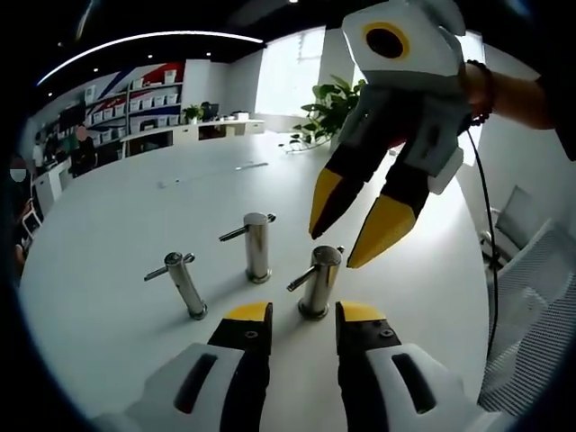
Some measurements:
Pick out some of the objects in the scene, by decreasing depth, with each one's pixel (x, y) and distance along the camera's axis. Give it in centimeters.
- white storage bin: [173, 120], 346.0 cm
- white storage bin: [171, 99], 313.5 cm
- white storage bin: [159, 100], 291.0 cm
- green potted plant: [193, 112], 238.6 cm
- green potted plant: [325, 118], 68.9 cm

